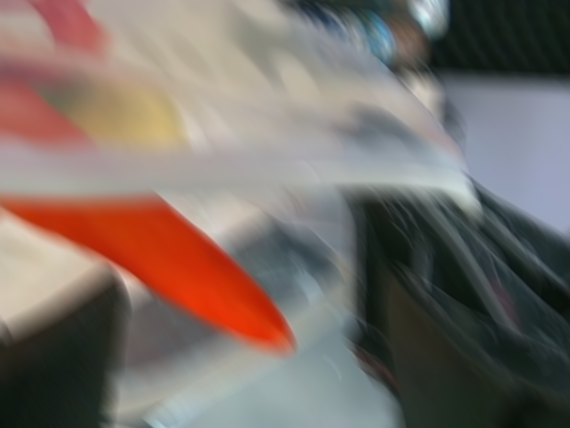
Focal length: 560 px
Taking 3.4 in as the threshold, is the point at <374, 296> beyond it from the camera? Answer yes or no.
yes

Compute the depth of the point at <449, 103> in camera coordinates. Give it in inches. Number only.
31.4

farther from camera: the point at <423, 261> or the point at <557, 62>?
point at <557, 62>

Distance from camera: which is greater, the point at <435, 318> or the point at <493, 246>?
point at <493, 246>

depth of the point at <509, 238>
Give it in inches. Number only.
6.1

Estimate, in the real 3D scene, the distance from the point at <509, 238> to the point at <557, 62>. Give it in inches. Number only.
21.3

